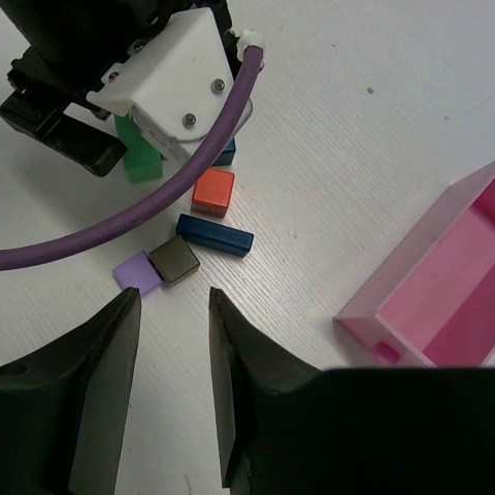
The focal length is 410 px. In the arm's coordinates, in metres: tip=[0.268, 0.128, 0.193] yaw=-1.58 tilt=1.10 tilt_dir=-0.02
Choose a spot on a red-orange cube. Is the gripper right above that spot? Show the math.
Red-orange cube: at (212, 193)
Going straight down, the gripper lands at: (175, 322)
Error right in the picture ≈ 0.027 m
Error up in the picture ≈ 0.098 m
Picture right, in the arm's axes = (cos(yaw), sin(yaw)) = (cos(-1.58), sin(-1.58)) = (-0.009, -1.000)
Picture up, in the arm's axes = (-sin(yaw), cos(yaw)) = (1.000, -0.009)
Move = error right × picture right + error up × picture up = 0.027 × (-0.009, -1.000) + 0.098 × (1.000, -0.009) = (0.098, -0.028) m
Goal = tip + move = (0.268, 0.128) + (0.098, -0.028) = (0.366, 0.100) m
Distance to move = √(0.098² + (-0.028)²) = 0.102 m
Lined up (within 0.02 m)? 0.102 ≥ 0.02, so no
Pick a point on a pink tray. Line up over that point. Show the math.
Pink tray: at (439, 304)
Going straight down, the gripper lands at: (175, 322)
Error right in the picture ≈ 0.219 m
Error up in the picture ≈ 0.016 m
Picture right, in the arm's axes = (cos(yaw), sin(yaw)) = (cos(-1.58), sin(-1.58)) = (-0.009, -1.000)
Picture up, in the arm's axes = (-sin(yaw), cos(yaw)) = (1.000, -0.009)
Move = error right × picture right + error up × picture up = 0.219 × (-0.009, -1.000) + 0.016 × (1.000, -0.009) = (0.014, -0.219) m
Goal = tip + move = (0.268, 0.128) + (0.014, -0.219) = (0.282, -0.091) m
Distance to move = √(0.014² + (-0.219)²) = 0.219 m
Lined up already (within 0.02 m)? 0.219 ≥ 0.02, so no
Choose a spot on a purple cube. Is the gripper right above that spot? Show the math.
Purple cube: at (136, 272)
Going straight down, the gripper lands at: (175, 322)
Error right in the picture ≈ -0.032 m
Error up in the picture ≈ 0.038 m
Picture right, in the arm's axes = (cos(yaw), sin(yaw)) = (cos(-1.58), sin(-1.58)) = (-0.009, -1.000)
Picture up, in the arm's axes = (-sin(yaw), cos(yaw)) = (1.000, -0.009)
Move = error right × picture right + error up × picture up = -0.032 × (-0.009, -1.000) + 0.038 × (1.000, -0.009) = (0.038, 0.032) m
Goal = tip + move = (0.268, 0.128) + (0.038, 0.032) = (0.306, 0.160) m
Distance to move = √(0.038² + 0.032²) = 0.050 m
Lined up (within 0.02 m)? 0.050 ≥ 0.02, so no
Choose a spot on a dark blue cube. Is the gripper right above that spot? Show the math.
Dark blue cube: at (203, 232)
Going straight down, the gripper lands at: (175, 322)
Error right in the picture ≈ 0.019 m
Error up in the picture ≈ 0.067 m
Picture right, in the arm's axes = (cos(yaw), sin(yaw)) = (cos(-1.58), sin(-1.58)) = (-0.009, -1.000)
Picture up, in the arm's axes = (-sin(yaw), cos(yaw)) = (1.000, -0.009)
Move = error right × picture right + error up × picture up = 0.019 × (-0.009, -1.000) + 0.067 × (1.000, -0.009) = (0.067, -0.020) m
Goal = tip + move = (0.268, 0.128) + (0.067, -0.020) = (0.335, 0.108) m
Distance to move = √(0.067² + (-0.020)²) = 0.070 m
Lined up (within 0.02 m)? 0.070 ≥ 0.02, so no
